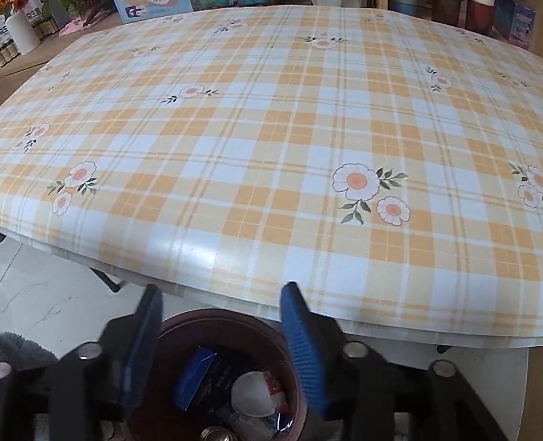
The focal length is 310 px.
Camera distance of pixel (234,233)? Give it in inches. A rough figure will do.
9
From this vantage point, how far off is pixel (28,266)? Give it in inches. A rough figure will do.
31
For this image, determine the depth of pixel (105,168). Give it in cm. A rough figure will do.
28
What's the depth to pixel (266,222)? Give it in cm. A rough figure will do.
23
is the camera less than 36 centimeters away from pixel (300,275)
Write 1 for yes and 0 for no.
1
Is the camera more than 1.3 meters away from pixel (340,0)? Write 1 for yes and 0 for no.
0
